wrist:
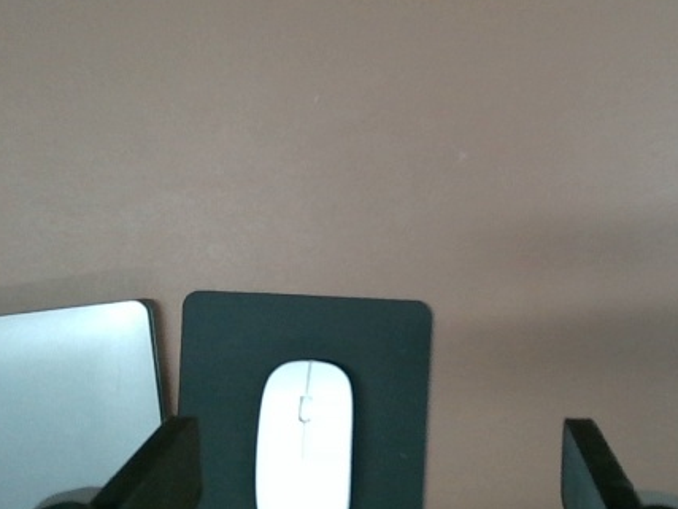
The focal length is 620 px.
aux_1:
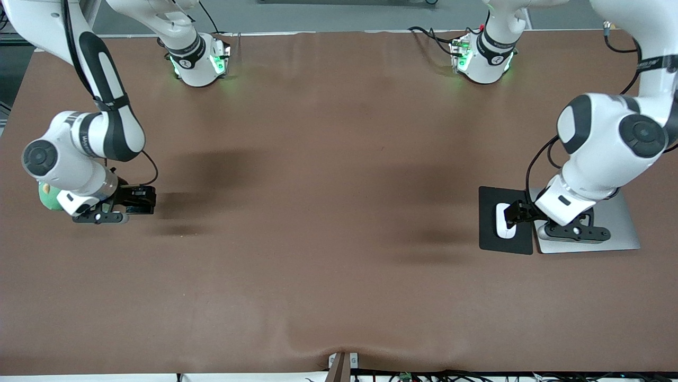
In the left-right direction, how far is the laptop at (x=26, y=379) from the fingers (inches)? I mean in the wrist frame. 9.4in to the left, more or less.
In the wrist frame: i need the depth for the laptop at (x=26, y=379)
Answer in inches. 15.3in or so.
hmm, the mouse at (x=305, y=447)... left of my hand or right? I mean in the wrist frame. The mouse at (x=305, y=447)? left.
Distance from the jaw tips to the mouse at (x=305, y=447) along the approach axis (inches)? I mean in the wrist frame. Approx. 8.4in.
